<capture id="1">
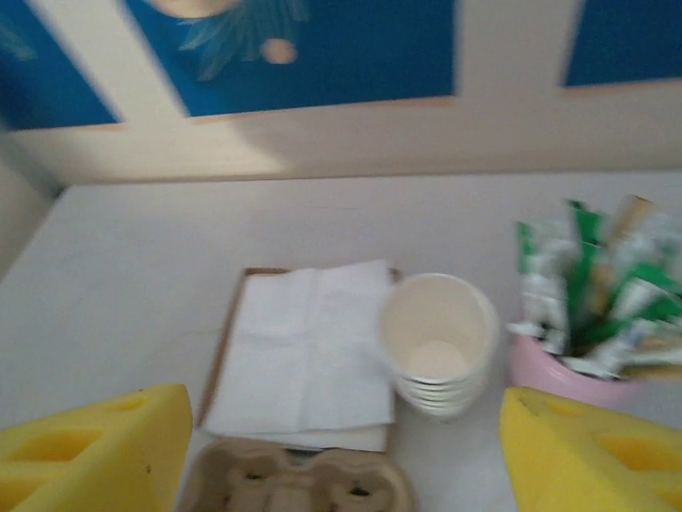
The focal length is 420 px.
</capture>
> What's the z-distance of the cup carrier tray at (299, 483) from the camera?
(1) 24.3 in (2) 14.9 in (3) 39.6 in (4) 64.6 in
2
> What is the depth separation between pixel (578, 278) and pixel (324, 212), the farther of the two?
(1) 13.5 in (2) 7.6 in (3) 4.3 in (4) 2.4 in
1
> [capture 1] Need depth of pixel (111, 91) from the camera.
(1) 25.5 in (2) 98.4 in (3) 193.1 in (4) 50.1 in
1
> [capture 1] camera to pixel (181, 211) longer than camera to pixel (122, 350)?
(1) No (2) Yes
2
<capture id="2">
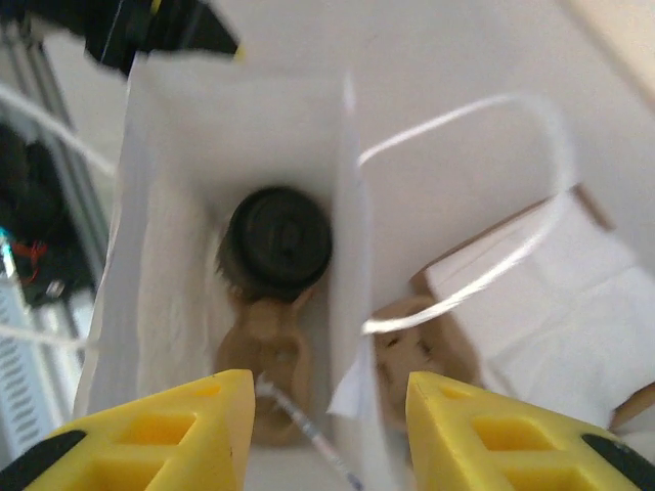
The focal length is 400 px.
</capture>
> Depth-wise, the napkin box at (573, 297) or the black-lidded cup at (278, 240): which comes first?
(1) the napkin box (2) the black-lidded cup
2
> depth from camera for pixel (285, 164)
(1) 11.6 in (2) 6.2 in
1
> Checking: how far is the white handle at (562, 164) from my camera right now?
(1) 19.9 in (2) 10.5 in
1
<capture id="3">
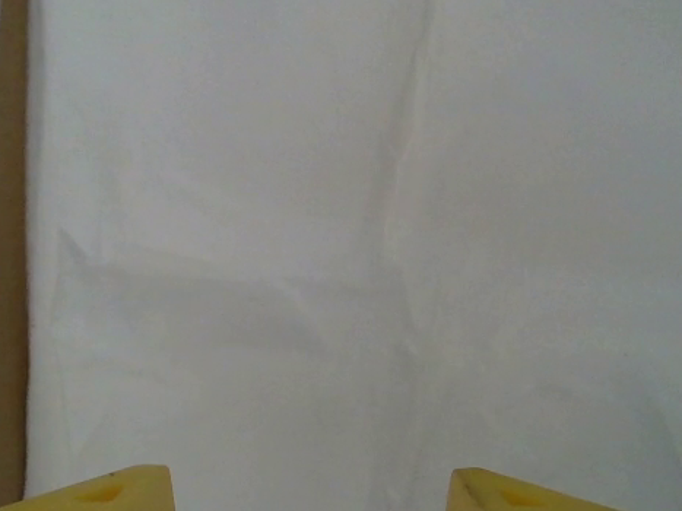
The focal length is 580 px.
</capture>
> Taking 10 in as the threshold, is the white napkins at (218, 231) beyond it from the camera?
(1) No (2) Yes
1
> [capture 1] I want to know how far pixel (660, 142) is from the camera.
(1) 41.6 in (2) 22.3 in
2
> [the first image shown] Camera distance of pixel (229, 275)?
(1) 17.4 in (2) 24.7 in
2
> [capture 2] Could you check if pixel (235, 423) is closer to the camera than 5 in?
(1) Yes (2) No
1
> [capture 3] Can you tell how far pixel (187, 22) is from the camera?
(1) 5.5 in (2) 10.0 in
1
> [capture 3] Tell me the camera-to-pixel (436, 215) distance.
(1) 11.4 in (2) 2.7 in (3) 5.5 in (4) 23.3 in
3
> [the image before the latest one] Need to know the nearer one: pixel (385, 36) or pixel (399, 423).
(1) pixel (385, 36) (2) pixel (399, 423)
2
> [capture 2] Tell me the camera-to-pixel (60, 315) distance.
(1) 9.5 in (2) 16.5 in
2
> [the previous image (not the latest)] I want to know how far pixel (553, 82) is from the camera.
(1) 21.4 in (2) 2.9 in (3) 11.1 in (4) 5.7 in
1
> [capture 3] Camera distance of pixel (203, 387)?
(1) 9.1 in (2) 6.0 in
2
